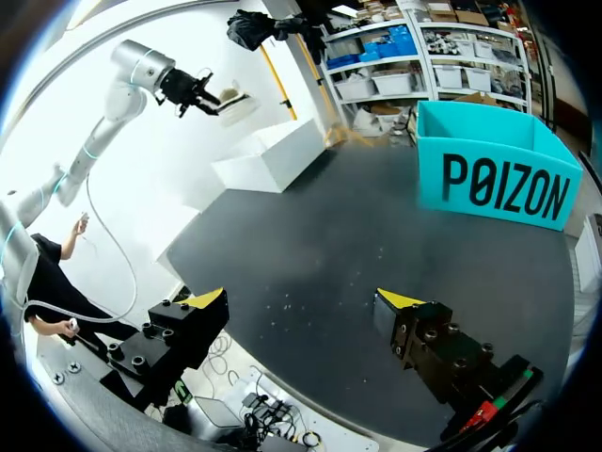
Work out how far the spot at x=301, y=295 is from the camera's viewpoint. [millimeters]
Maybe 328 millimeters.
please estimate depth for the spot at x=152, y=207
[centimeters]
Approximately 127.2 centimeters.
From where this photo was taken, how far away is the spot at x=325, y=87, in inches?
About 79.4 inches.
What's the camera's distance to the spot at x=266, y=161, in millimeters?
551 millimeters.
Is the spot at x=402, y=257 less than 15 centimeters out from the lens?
No.
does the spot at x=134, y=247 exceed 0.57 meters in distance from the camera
Yes.
